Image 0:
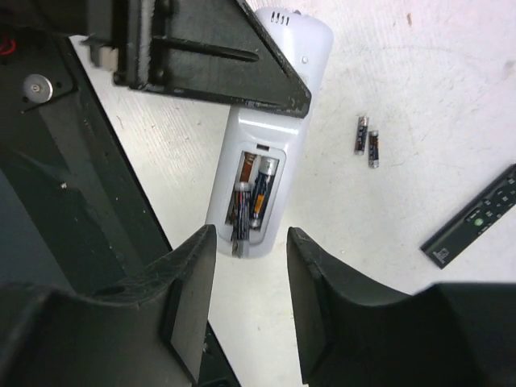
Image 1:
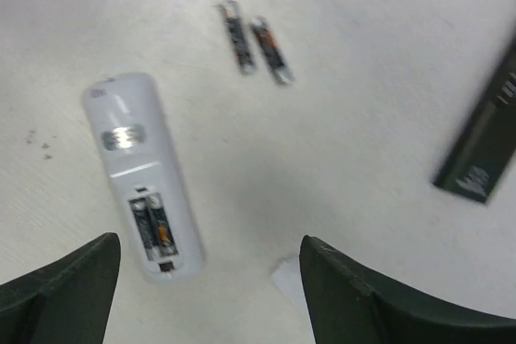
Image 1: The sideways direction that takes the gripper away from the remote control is right.
